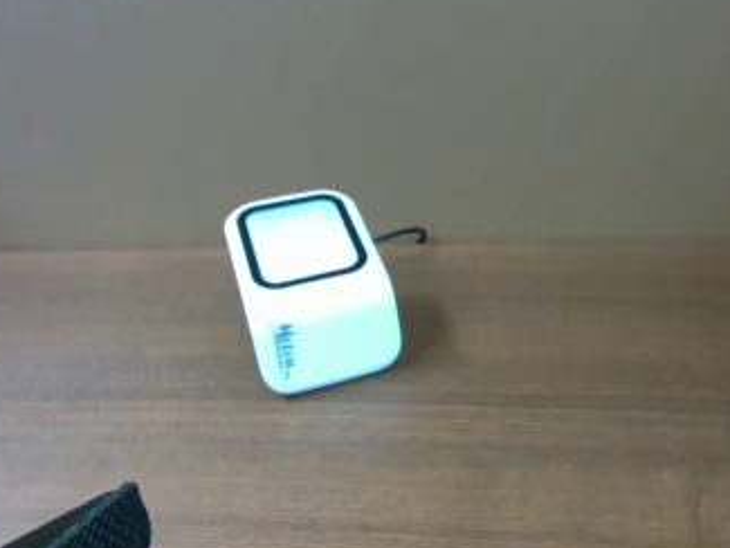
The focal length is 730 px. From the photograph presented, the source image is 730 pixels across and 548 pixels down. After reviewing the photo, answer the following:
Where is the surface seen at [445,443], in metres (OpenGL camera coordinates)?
(0.046, -0.094, -0.402)

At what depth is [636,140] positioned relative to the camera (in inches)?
21.91

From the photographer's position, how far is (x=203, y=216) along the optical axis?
688mm

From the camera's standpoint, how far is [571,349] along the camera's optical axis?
1.524 ft

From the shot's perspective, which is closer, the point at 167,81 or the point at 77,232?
the point at 167,81

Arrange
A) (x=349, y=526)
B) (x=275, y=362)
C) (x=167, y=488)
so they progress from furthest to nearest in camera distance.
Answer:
(x=275, y=362), (x=167, y=488), (x=349, y=526)

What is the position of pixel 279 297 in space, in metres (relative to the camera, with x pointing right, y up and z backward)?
(-0.048, -0.014, -0.454)

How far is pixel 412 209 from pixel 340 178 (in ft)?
0.22

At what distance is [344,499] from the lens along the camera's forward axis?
0.38 meters

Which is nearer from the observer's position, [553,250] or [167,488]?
[167,488]

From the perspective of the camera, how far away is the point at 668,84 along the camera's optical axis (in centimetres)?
53.1

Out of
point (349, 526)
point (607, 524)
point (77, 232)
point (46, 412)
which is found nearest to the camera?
point (607, 524)

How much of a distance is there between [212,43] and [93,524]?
1.870ft

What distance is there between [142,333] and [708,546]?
415mm

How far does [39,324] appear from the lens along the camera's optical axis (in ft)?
1.98

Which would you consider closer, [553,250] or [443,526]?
[443,526]

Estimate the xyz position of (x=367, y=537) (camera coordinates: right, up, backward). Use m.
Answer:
(0.003, -0.124, -0.350)

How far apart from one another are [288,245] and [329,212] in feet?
0.14

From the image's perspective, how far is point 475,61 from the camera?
0.56 metres

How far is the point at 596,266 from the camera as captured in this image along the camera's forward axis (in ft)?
1.85

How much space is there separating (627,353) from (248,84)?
37.4 cm

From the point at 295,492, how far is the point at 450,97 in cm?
33.6

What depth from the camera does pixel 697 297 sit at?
1.636 feet
